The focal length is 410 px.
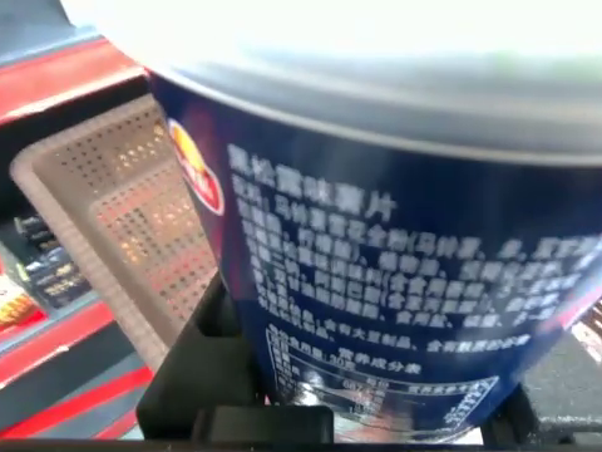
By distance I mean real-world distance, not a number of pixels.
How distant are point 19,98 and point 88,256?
15.9 cm

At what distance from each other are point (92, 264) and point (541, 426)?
0.35m

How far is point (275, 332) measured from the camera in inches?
2.52

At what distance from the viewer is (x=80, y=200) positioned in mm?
457

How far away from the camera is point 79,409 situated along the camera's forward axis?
892 millimetres

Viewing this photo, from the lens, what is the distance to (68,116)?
44.7 cm

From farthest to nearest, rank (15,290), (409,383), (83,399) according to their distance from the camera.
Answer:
(83,399)
(15,290)
(409,383)

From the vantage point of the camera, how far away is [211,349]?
0.08 metres

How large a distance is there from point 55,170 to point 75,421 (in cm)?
69.2

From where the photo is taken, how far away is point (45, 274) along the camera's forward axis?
0.60 metres

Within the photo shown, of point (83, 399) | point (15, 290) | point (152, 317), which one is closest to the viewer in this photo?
point (152, 317)

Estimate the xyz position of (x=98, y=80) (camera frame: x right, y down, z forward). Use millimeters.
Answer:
(-193, -139, 410)

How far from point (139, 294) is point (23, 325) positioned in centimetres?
39.0

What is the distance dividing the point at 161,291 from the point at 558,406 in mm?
396

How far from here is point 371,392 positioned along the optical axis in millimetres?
66

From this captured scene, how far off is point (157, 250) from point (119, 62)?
0.620 ft

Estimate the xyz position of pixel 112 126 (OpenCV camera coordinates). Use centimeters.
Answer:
(-20.0, -10.6, 45.4)

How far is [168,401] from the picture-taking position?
0.07 m

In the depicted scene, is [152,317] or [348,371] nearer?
[348,371]

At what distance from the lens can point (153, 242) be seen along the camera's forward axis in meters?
0.45

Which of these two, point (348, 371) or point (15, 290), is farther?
point (15, 290)

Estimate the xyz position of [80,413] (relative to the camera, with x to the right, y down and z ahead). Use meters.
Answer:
(-0.461, 0.396, 0.902)

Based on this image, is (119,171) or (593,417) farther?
(119,171)
